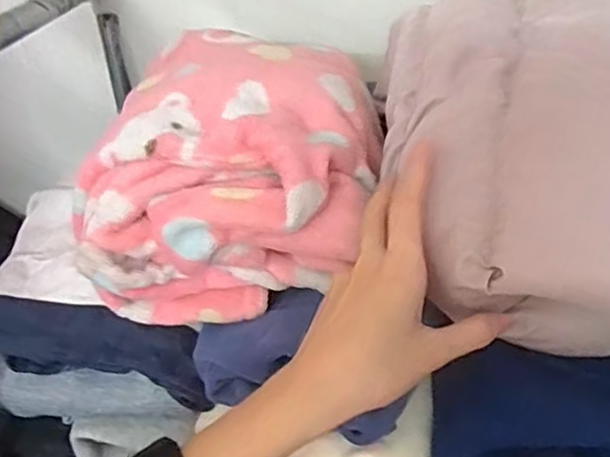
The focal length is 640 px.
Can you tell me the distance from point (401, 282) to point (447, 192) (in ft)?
0.22

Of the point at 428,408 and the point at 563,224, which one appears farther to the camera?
the point at 428,408

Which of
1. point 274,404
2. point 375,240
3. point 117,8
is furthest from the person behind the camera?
point 117,8

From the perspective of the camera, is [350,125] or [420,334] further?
[350,125]

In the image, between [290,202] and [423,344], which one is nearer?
[423,344]

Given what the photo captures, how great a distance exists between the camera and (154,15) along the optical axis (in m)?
0.72

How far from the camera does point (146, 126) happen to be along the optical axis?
1.311 ft

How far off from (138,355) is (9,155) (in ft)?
2.00

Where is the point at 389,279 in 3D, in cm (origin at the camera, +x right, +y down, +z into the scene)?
(4.3, 2.6, 32.5)

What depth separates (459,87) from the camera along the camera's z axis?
40.1cm

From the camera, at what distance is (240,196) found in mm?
379

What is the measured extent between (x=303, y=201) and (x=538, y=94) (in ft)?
0.49

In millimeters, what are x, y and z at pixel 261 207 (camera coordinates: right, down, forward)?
(-26, -13, 377)

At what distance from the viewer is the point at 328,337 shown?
313mm

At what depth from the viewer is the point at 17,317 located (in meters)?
0.47

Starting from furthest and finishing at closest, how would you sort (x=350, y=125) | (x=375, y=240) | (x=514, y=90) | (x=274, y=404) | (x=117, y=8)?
(x=117, y=8) > (x=350, y=125) > (x=514, y=90) > (x=375, y=240) > (x=274, y=404)

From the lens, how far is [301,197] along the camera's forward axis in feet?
1.24

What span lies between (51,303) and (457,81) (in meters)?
0.34

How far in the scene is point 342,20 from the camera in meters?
0.73

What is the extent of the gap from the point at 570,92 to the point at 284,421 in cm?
24.8

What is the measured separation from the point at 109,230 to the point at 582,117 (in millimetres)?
281

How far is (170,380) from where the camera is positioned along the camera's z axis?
0.46 m

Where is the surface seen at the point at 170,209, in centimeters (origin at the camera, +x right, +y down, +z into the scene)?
(-8.1, -1.1, 38.0)
